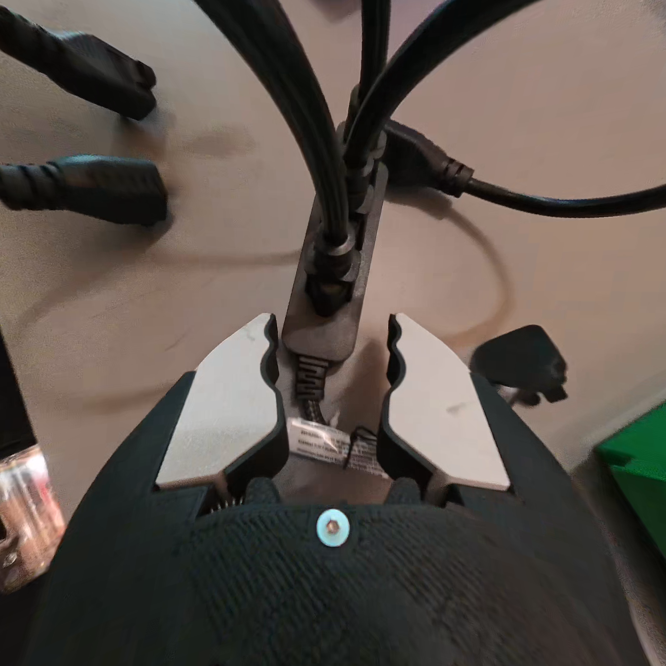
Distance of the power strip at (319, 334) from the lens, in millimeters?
143mm.
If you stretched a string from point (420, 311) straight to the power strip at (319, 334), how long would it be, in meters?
0.070m.
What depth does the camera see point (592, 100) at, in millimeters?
204mm.
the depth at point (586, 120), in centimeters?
20.1cm.
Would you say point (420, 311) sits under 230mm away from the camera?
Yes.
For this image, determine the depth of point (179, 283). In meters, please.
0.167m.
